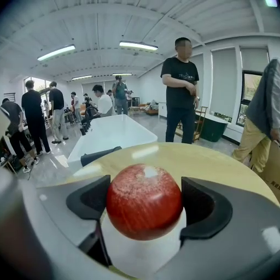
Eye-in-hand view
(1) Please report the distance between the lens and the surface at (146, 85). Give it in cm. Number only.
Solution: 451.8
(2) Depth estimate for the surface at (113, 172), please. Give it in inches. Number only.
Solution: 8.4
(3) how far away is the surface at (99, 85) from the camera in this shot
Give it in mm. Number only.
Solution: 1504
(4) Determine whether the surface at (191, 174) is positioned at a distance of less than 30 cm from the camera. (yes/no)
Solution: Yes
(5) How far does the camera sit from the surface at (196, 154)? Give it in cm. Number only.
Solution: 23.1
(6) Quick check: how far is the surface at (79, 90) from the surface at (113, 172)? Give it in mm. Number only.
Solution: 7069
